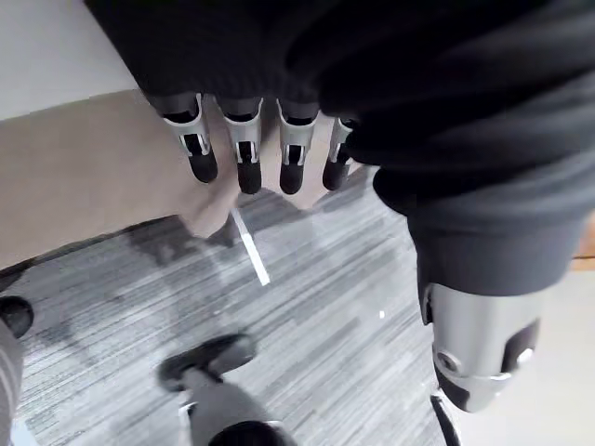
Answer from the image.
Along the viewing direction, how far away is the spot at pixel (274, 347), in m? ~0.691 metres
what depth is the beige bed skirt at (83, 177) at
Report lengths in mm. ~157 millimetres
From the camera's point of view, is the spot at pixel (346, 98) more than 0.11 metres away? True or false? false
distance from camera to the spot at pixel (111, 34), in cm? ~6.9 centimetres
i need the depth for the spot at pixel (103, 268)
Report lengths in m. ~0.519 metres
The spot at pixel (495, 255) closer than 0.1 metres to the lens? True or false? true
